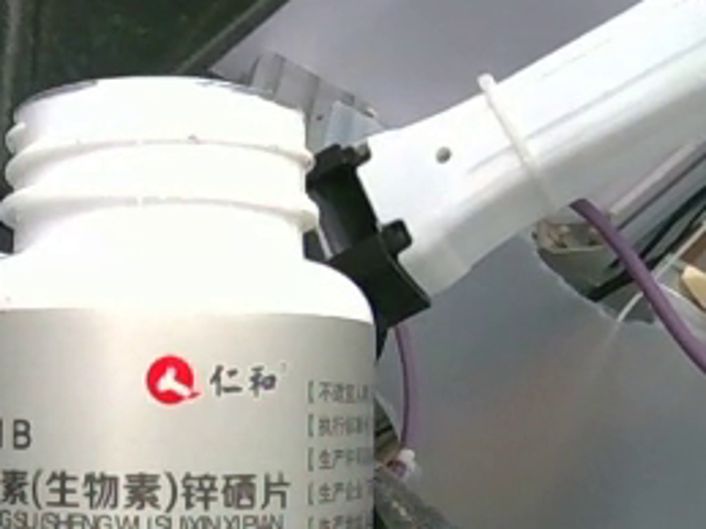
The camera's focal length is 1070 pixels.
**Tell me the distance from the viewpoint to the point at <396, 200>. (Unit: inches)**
Its depth is about 18.7 in.

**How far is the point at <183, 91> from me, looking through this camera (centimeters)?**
11.0 cm from the camera.

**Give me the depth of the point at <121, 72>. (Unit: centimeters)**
16.6 cm.

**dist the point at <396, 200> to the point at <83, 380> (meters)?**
roughly 0.382 m

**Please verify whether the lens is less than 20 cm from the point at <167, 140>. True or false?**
True.

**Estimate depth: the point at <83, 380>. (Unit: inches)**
3.9 in from the camera.

